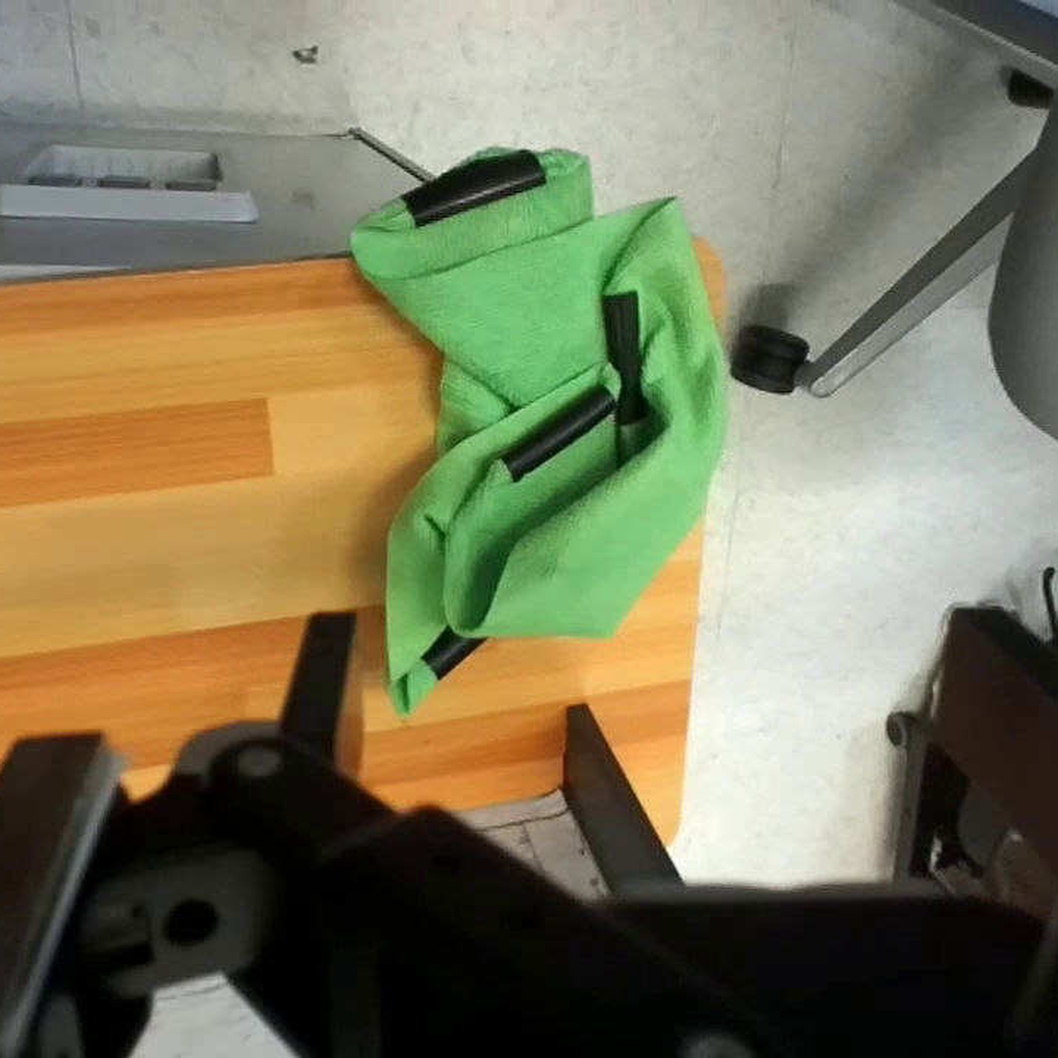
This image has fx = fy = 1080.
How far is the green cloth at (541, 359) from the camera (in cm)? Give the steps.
Actual size ≈ 16.2 cm
Edge pixels: (527, 191), (565, 634)
Size in pixels = √((565 - 527)² + (634 - 191)²) = 445 px
Depth = focal length · actual size / size in pixels = 1080 · 16.2 / 445 = 39.3 cm
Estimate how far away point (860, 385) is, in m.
1.105
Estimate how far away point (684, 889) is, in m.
0.101
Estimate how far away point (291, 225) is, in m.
0.454
